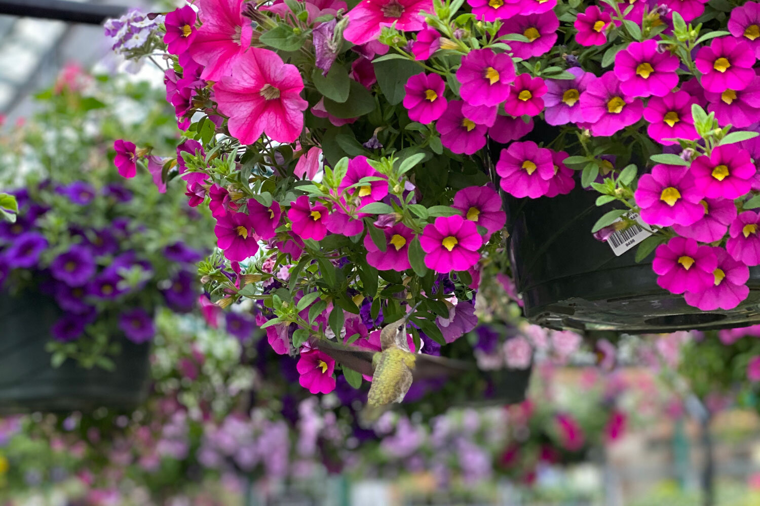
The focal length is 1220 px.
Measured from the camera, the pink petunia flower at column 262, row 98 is 74.0 centimeters away.
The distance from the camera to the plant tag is 75.9 centimeters.
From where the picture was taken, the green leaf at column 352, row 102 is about 76.8 centimeters away.
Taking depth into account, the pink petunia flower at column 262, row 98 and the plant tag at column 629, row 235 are 24.2 centimeters apart.
